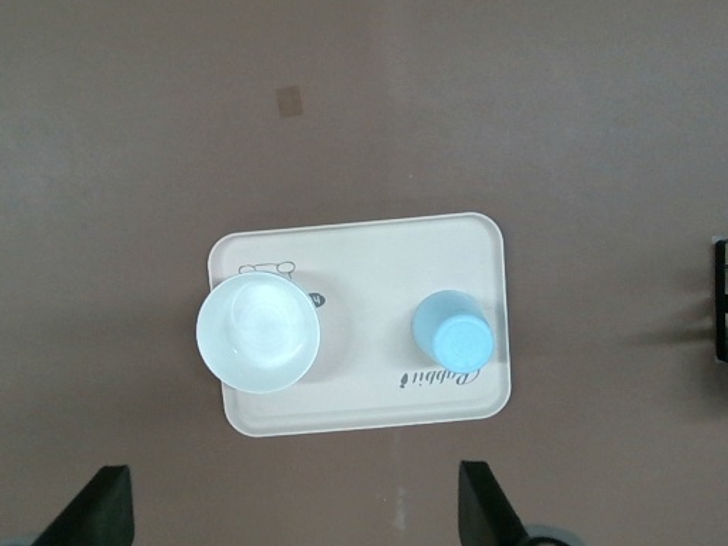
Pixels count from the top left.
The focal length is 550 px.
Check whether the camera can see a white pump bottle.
no
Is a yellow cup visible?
no
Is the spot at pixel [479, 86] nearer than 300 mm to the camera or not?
no
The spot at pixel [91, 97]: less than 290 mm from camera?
no
